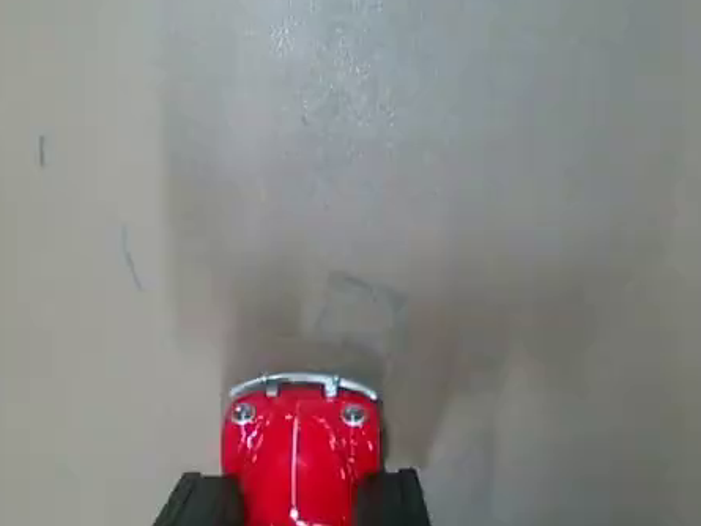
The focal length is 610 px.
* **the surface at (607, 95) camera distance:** 17 cm
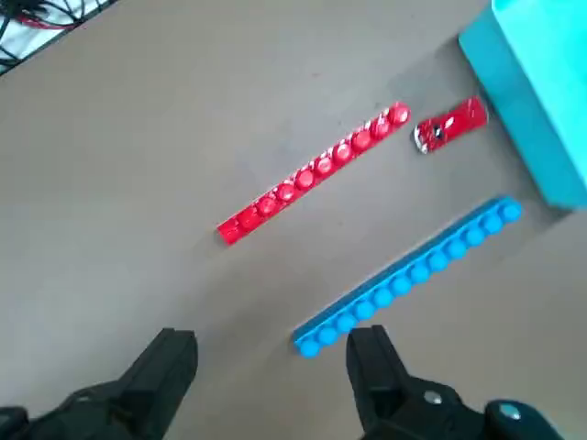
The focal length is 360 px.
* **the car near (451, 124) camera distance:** 49 cm
